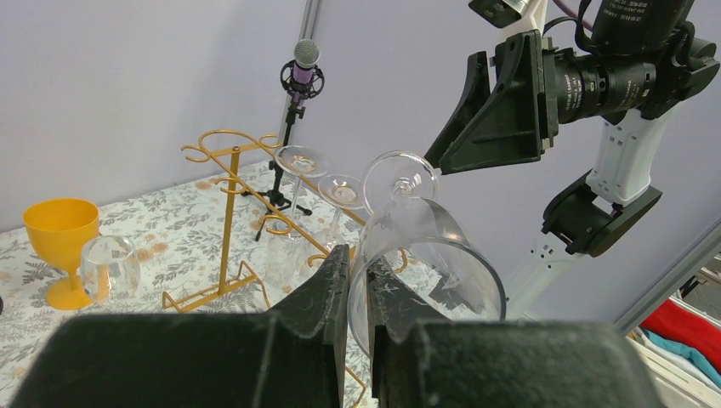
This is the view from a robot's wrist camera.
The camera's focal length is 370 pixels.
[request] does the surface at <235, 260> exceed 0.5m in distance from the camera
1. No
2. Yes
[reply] 2
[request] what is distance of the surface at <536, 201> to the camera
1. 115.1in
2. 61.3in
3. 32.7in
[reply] 3
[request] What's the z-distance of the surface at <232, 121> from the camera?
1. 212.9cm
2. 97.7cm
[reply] 2
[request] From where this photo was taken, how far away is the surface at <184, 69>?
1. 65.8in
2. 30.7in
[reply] 2
